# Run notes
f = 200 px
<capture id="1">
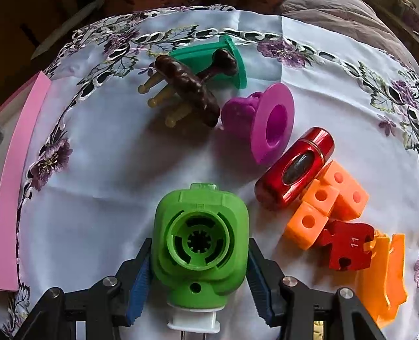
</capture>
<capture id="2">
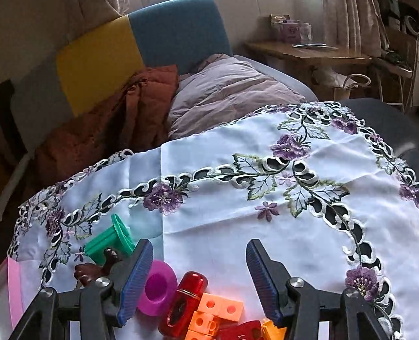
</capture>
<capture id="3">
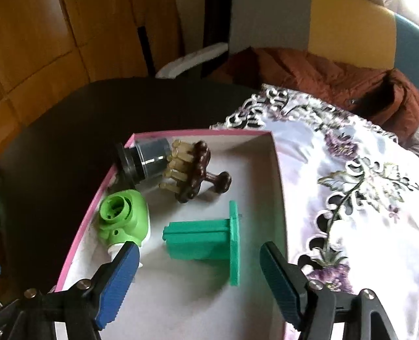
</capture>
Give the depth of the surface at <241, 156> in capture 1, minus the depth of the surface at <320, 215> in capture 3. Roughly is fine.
-4 centimetres

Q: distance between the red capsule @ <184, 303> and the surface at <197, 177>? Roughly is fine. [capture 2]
around 19 centimetres

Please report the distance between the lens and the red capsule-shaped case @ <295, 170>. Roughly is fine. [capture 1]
around 12 centimetres

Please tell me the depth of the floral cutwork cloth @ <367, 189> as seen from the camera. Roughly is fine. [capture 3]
around 20 centimetres

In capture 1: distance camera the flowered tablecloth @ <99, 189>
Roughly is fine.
around 14 centimetres

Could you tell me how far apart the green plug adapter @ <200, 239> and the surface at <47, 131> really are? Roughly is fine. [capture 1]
around 23 centimetres

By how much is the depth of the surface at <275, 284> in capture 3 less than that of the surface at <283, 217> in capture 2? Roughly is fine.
15 centimetres

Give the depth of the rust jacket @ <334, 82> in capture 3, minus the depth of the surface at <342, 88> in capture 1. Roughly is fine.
33 centimetres

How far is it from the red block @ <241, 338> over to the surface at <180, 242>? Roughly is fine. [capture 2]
around 13 centimetres

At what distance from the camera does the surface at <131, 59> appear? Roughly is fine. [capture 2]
around 70 centimetres

